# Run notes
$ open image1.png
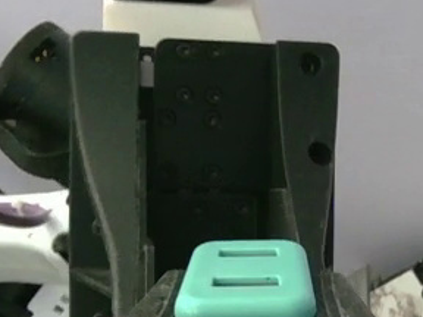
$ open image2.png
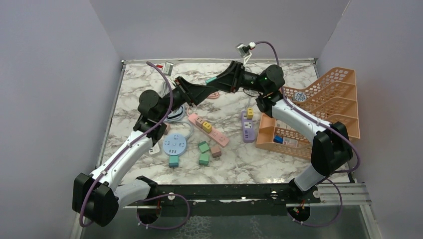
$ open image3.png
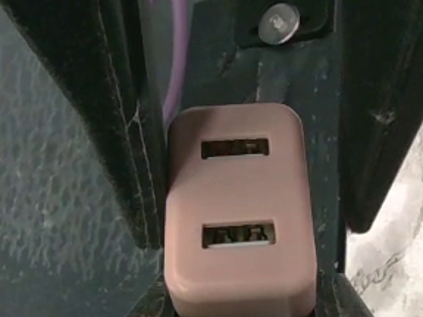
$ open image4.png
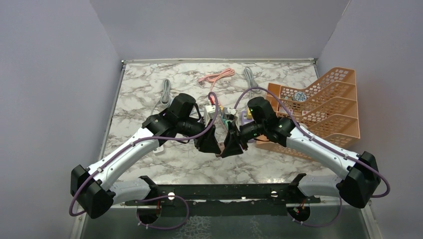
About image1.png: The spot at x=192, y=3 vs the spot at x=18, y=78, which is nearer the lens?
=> the spot at x=192, y=3
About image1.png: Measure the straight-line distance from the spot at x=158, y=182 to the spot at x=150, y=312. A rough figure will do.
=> 0.10 m
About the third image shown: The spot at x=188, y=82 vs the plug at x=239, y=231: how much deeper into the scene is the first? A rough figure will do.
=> 0.35 m
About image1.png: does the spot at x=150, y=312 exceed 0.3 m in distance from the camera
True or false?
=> false
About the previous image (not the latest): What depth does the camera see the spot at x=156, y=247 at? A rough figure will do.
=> 0.12 m
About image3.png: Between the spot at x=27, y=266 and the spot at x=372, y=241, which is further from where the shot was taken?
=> the spot at x=27, y=266
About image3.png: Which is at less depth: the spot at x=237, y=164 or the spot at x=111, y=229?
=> the spot at x=237, y=164
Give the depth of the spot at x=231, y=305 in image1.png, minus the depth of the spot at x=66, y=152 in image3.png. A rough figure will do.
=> -0.40 m
